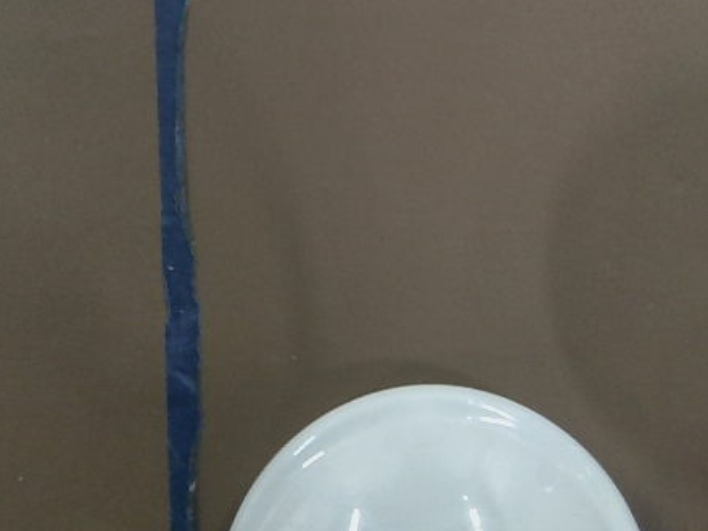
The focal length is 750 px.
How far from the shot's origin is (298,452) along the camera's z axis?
0.627 feet

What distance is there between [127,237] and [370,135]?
7.3 centimetres

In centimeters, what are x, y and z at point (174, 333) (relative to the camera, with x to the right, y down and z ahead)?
(-4.9, 1.9, 20.6)

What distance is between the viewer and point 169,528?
0.662 feet

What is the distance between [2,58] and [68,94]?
0.073 feet

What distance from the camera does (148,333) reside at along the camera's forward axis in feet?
0.68

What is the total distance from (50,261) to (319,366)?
0.262ft

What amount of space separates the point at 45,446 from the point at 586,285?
0.501 feet

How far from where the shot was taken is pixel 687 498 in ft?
0.66

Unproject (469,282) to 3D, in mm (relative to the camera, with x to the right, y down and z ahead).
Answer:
(32, 5, 206)

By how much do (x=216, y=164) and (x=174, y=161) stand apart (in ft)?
0.04

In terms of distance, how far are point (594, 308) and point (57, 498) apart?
0.15 meters

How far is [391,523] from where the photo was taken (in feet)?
0.64

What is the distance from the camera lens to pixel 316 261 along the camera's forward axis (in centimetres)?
20.7

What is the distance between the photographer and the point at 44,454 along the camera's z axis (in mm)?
204

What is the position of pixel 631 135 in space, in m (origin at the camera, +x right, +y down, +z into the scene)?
(0.078, -0.036, 0.209)

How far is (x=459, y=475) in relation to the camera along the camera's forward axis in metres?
0.19

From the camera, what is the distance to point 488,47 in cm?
21.1
